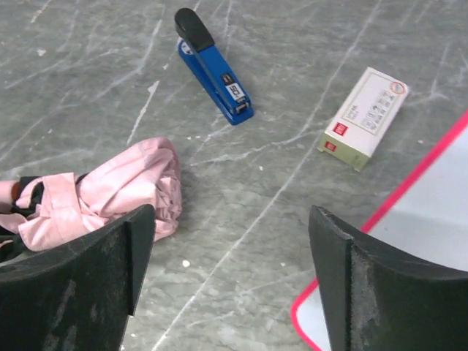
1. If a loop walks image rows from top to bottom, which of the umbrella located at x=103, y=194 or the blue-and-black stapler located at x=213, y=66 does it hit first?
the blue-and-black stapler
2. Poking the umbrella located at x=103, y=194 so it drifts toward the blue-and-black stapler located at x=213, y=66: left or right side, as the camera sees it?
left
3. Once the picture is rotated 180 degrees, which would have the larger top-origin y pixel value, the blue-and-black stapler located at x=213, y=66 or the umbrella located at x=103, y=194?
the blue-and-black stapler
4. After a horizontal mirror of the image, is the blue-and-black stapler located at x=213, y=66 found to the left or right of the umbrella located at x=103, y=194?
left
